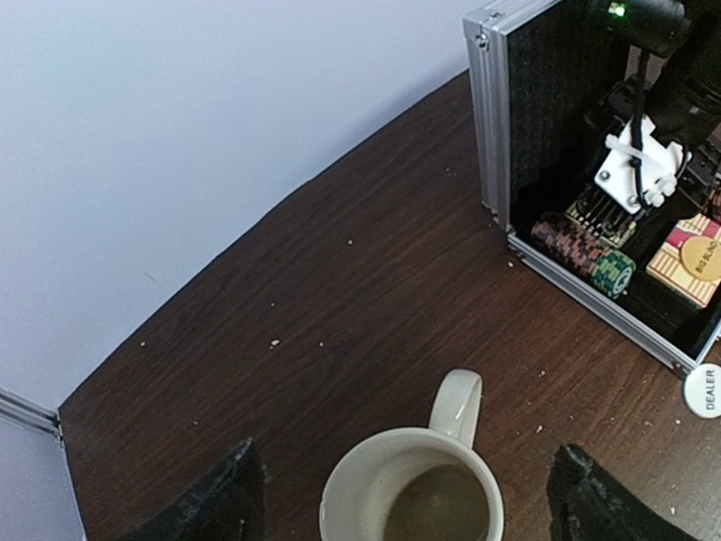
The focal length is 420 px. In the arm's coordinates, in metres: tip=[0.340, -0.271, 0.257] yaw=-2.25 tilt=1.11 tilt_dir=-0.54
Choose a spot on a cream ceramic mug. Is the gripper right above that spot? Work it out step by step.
Cream ceramic mug: pixel (370, 477)
Going straight down, the gripper lands at: (489, 511)
Offset right in the picture ≈ -0.061 m
Offset up in the picture ≈ 0.018 m
Picture right, in the arm's axes = (cos(yaw), sin(yaw)) = (cos(-2.25), sin(-2.25)) = (-0.628, -0.778)
Picture up, in the arm's axes = (-sin(yaw), cos(yaw)) = (0.778, -0.628)
Move = offset right × picture right + offset up × picture up = -0.061 × (-0.628, -0.778) + 0.018 × (0.778, -0.628) = (0.052, 0.036) m
New position = tip + move = (0.340, -0.271) + (0.052, 0.036) = (0.392, -0.235) m
Length of the move = √(0.052² + 0.036²) = 0.063 m
Lined up (within 0.02 m)? 0.063 ≥ 0.02, so no
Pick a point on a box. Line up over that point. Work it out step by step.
Box: pixel (539, 63)
Going straight down, the gripper lands at: (489, 511)
Offset right in the picture ≈ 0.081 m
Offset up in the picture ≈ 0.239 m
Picture right, in the arm's axes = (cos(yaw), sin(yaw)) = (cos(-2.25), sin(-2.25)) = (-0.628, -0.778)
Picture up, in the arm's axes = (-sin(yaw), cos(yaw)) = (0.778, -0.628)
Move = offset right × picture right + offset up × picture up = 0.081 × (-0.628, -0.778) + 0.239 × (0.778, -0.628) = (0.135, -0.213) m
New position = tip + move = (0.340, -0.271) + (0.135, -0.213) = (0.475, -0.484) m
Length of the move = √(0.135² + (-0.213)²) = 0.252 m
Lined up already (within 0.02 m)? 0.252 ≥ 0.02, so no
